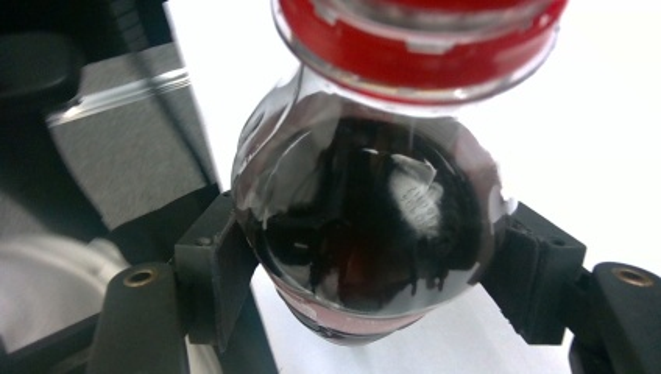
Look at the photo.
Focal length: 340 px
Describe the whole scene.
A clear bottle with a red cap and dark liquid inside sits between two black gripper jaws. A white surface lies behind it on the right. On the left are a grey floor, some dark blurry shapes and a pale rounded object.

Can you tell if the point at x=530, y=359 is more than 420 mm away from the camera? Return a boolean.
false

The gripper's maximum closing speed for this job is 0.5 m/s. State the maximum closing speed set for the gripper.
0.5 m/s

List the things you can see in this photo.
A bottle of dark liquid with a red cap, black gripper jaws, a white surface, a grey floor, and a blurry pale rounded object are in view.

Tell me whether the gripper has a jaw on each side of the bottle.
Yes, there is a black jaw on each side of the bottle.

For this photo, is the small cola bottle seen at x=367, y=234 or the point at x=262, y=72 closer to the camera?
the small cola bottle seen at x=367, y=234

